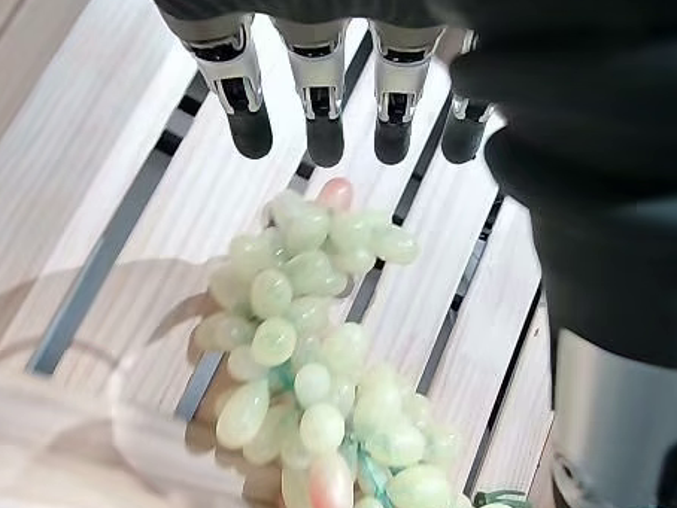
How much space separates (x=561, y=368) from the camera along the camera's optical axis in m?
0.08

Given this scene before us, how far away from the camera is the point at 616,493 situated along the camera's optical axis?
0.08 m

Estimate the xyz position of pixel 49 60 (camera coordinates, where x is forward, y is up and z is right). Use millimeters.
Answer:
(245, 97, -145)

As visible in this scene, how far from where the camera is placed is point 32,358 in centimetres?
25.3

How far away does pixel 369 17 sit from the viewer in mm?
90

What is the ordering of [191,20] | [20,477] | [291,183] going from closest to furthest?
1. [191,20]
2. [20,477]
3. [291,183]

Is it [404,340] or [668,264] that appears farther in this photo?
[404,340]

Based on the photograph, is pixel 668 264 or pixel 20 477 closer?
pixel 668 264

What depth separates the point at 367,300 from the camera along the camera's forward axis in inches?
12.93

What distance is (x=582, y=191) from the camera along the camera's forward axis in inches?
2.48

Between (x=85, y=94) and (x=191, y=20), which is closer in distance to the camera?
(x=191, y=20)

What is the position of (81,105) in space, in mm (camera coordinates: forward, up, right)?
(265, 81, -140)

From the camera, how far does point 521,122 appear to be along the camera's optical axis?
0.208 ft

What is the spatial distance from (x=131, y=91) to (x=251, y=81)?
0.532ft

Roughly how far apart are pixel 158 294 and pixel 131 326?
23mm

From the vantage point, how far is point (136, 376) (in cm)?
26.9

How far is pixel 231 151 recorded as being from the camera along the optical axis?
293mm

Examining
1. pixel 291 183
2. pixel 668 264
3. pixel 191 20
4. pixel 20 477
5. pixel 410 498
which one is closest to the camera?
pixel 668 264

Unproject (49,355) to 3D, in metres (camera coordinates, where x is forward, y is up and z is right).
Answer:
(0.257, -0.054, -0.153)

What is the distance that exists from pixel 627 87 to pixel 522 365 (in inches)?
14.63

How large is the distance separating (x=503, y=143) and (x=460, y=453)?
1.153 feet

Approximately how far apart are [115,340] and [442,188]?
0.779 feet

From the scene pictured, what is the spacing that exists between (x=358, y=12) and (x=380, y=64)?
0.181 feet
